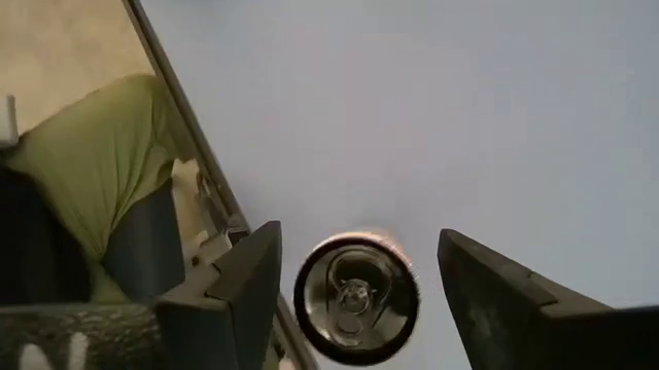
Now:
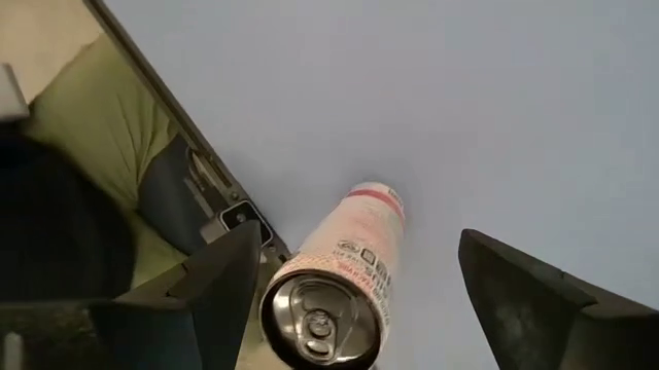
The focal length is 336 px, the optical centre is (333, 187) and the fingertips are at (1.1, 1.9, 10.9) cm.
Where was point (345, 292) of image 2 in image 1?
[384, 261]
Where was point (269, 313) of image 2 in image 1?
[300, 299]
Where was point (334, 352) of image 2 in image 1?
[364, 332]
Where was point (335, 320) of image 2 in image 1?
[371, 294]
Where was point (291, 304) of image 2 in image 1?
[328, 279]
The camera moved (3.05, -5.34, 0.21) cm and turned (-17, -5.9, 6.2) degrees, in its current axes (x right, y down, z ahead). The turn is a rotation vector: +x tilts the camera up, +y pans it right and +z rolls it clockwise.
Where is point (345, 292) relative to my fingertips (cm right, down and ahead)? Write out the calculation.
In image 1: (384, 261)
Lens distortion: small
Corrected for the turn = (384, 261) rotated by (17, 5.9, -6.2) degrees = (421, 153)
Parallax in y = 153 − 292 = -139 px
Pixels from centre = 153 − 187 = -34 px
Depth = (focal length × move down − pixels from centre × move ahead) / parallax = (336 × (-5.34) − (-34) × 0.21) / (-139) = (-1794.24 − (-7.14)) / (-139) = -1787.1 / (-139) = 12.9 cm
Right of the camera = (x − centre x) × depth / focal length = (345 − 333) × 12.9 / 336 = 0.5 cm
Down from the camera = (y − centre y) × depth / focal length = (292 − 187) × 12.9 / 336 = 4.0 cm
From the fingertips = (right, down, depth) − fingertips = (0.5, 4.0, 12.9) − (1.1, 1.9, 10.9) = (-0.6, 2.1, 2.0) cm
If I closed now, would that point be between the fingertips? no
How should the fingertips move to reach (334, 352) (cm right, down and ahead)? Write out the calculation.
In image 1: (364, 332)
Lens distortion: small
Corrected for the turn = (364, 332) rotated by (17, 5.9, -6.2) degrees = (405, 220)
Parallax in y = 220 − 352 = -132 px
Pixels from centre = 220 − 187 = 33 px
Depth = (focal length × move down − pixels from centre × move ahead) / parallax = (336 × (-5.34) − 33 × 0.21) / (-132) = (-1794.24 − 6.93) / (-132) = -1801.17 / (-132) = 13.6 cm
Right of the camera = (x − centre x) × depth / focal length = (334 − 333) × 13.6 / 336 = 0.0 cm
Down from the camera = (y − centre y) × depth / focal length = (352 − 187) × 13.6 / 336 = 6.7 cm
From the fingertips = (right, down, depth) − fingertips = (0.0, 6.7, 13.6) − (1.1, 1.9, 10.9) = (-1.1, 4.8, 2.7) cm
If I closed now, would that point be between the fingertips? no
